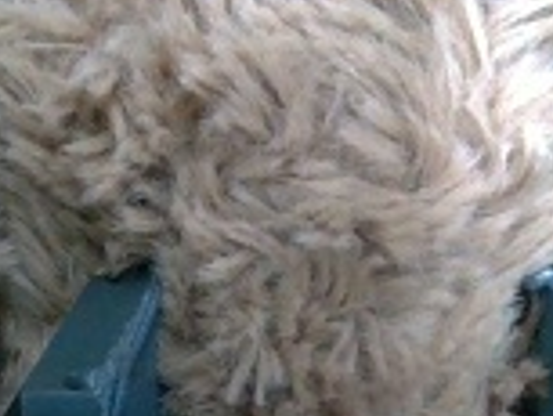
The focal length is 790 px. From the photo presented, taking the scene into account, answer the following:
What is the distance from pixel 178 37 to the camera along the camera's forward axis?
0.084 m

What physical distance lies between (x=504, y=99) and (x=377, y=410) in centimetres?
3.7

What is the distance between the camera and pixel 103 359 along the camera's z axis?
71mm

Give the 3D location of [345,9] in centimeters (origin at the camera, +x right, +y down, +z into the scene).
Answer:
(0.7, -2.1, 8.4)

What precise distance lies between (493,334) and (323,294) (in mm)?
20

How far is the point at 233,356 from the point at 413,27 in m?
0.040

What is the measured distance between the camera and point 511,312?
0.289 ft

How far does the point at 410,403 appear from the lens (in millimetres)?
86

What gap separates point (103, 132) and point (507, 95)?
4.4 cm

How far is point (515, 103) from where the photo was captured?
0.086m

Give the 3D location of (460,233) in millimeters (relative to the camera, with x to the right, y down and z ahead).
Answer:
(20, 3, 86)

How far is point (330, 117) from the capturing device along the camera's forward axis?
8.4 cm

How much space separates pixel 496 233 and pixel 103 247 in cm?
4.4

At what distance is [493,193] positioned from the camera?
0.086 metres

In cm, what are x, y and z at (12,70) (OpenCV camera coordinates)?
(-2.8, -1.5, 8.5)

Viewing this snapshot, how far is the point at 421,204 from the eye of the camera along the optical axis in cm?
8.5

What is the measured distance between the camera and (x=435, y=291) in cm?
8.6
